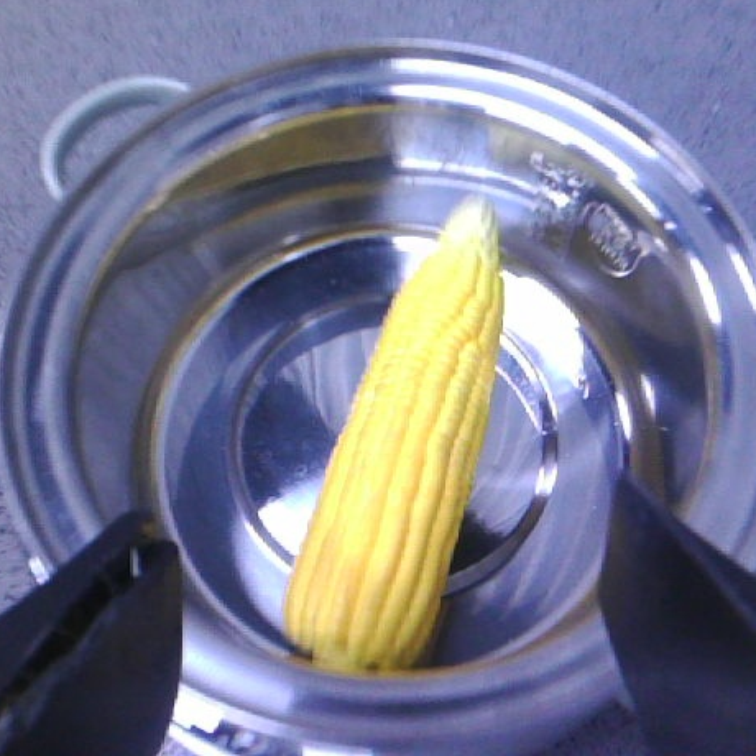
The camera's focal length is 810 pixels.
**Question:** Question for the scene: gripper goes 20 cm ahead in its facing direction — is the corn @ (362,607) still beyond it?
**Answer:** No

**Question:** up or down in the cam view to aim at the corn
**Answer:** Down

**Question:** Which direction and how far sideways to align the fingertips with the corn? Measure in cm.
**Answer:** Left: 0.6 cm

